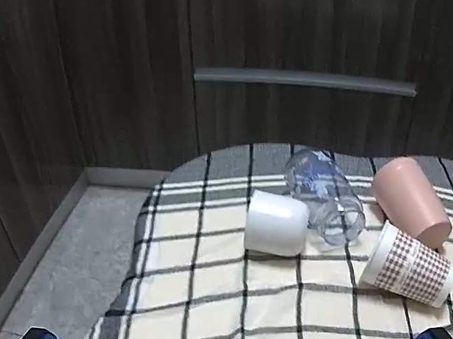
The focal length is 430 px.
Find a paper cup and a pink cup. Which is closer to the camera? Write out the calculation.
Paper cup: pixel (405, 267), depth ≈ 40.7 cm
Pink cup: pixel (405, 193), depth ≈ 49.0 cm
Comparison: 40.7 < 49.0
Closer: paper cup
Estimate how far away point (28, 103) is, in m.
0.981
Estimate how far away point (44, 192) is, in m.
1.112
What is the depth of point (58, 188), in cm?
118.5
